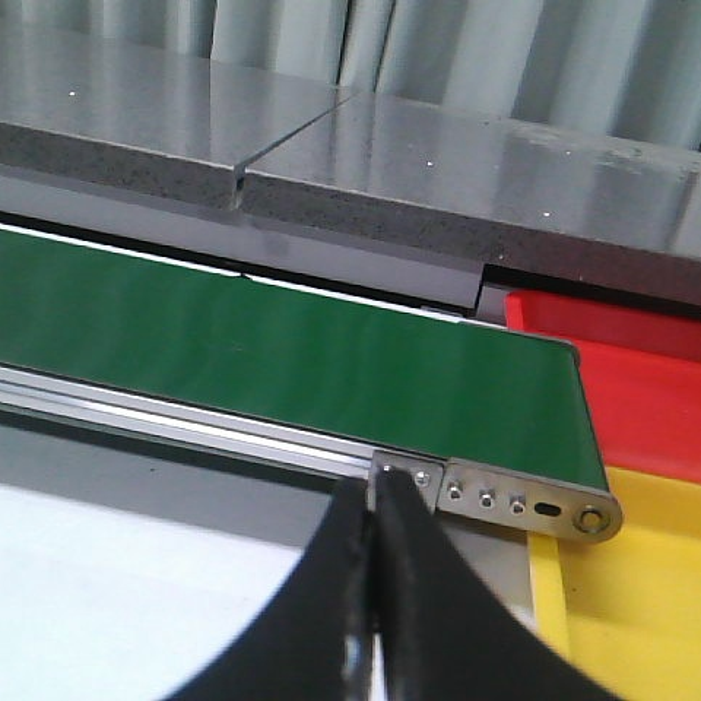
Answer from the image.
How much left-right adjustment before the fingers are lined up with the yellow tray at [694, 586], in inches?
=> right: 6
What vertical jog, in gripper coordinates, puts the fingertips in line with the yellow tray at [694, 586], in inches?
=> down: 7
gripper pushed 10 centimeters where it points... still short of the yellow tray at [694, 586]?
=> yes
